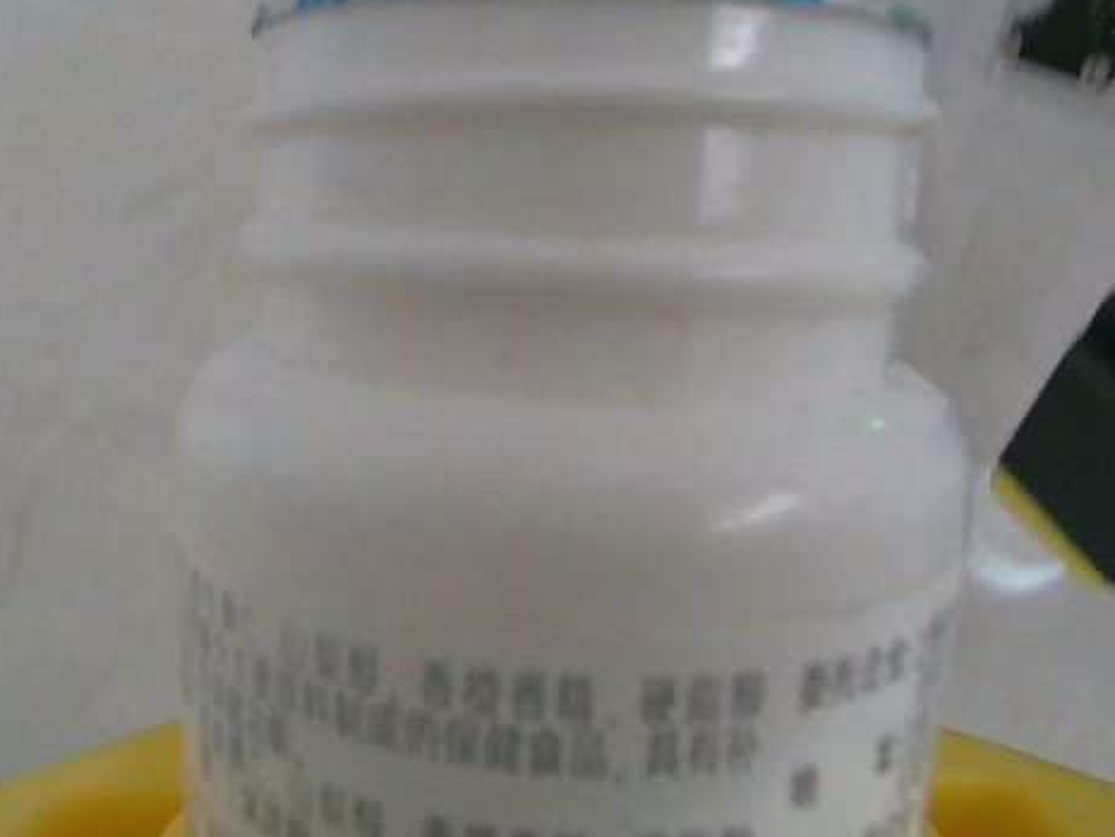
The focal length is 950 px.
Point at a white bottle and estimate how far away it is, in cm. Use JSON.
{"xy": [574, 524], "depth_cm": 4.5}
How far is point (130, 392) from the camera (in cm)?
33.5
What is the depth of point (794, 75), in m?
0.048
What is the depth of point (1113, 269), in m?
0.387
